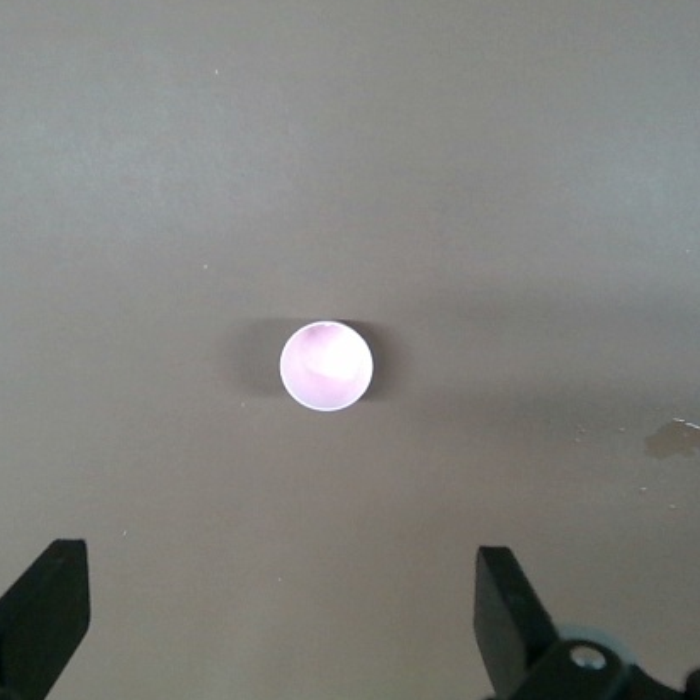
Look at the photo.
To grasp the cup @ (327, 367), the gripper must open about 3.3 in.
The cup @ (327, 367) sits 24.9 in from the camera.
